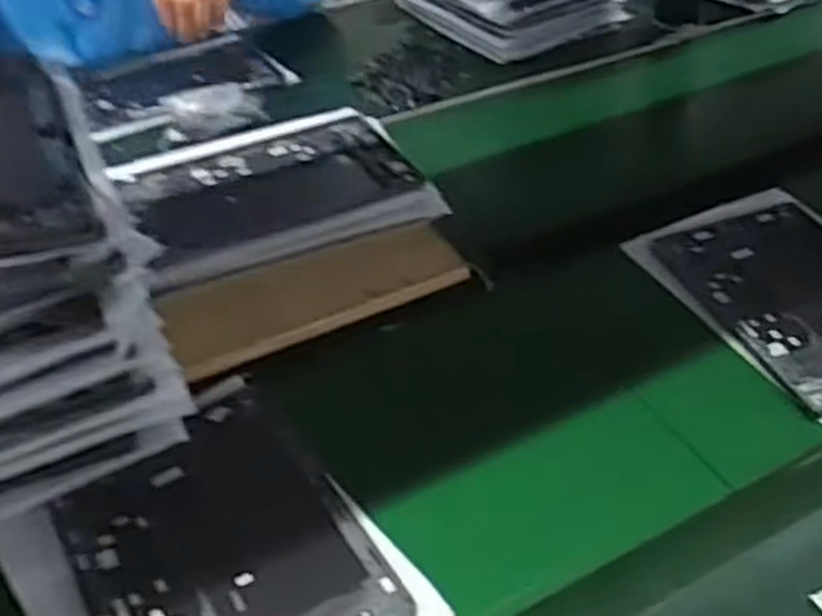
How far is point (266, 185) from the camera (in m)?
0.821
